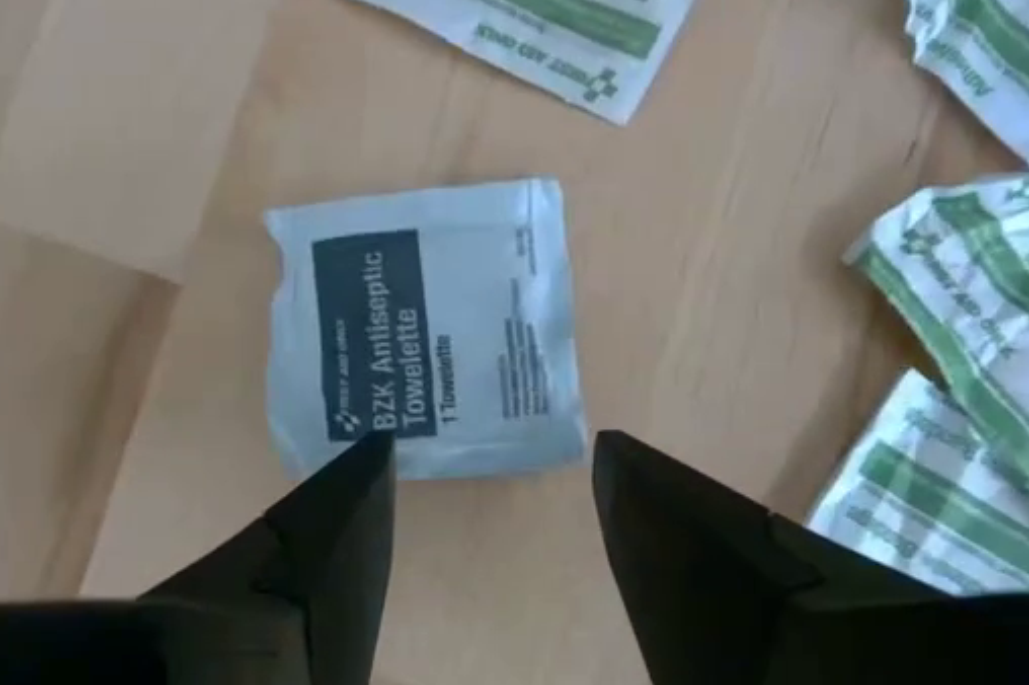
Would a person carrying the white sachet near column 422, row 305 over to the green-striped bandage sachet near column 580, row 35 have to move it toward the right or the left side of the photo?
right
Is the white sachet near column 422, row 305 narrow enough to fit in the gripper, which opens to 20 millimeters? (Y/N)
N
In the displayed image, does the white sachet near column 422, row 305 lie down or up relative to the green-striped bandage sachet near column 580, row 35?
down
